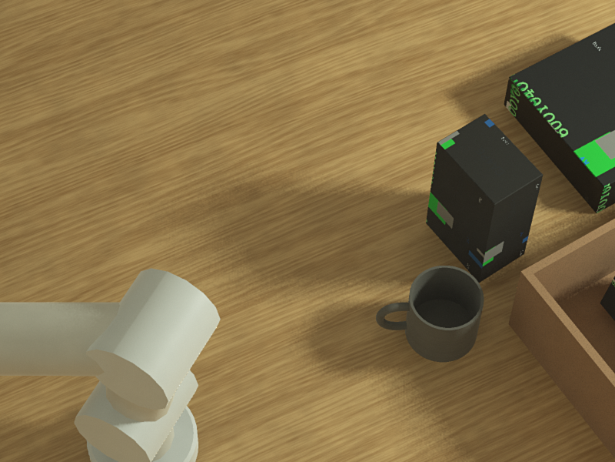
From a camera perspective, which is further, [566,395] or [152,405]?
[566,395]

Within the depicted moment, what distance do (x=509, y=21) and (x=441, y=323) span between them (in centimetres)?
47.0

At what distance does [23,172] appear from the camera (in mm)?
2043

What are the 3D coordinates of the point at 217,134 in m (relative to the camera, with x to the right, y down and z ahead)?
(-0.112, -0.121, 2.079)

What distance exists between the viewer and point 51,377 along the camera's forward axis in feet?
6.212

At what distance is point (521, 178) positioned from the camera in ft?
6.046

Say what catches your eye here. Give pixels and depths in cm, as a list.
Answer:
- mug (440,313): 194.0 cm

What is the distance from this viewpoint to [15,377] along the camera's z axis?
74.51 inches

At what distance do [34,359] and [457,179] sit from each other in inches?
21.60

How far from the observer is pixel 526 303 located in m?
1.866

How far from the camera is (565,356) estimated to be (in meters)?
1.839

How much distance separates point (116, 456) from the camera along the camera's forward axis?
69.28 inches

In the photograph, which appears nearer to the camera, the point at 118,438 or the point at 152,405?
the point at 152,405

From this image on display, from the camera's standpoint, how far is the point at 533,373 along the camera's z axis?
1.905m

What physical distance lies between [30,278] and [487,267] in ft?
1.771

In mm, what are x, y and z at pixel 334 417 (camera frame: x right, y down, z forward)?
(30, 211, 1871)

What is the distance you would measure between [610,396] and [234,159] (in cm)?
56.6

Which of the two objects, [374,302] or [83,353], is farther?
[374,302]
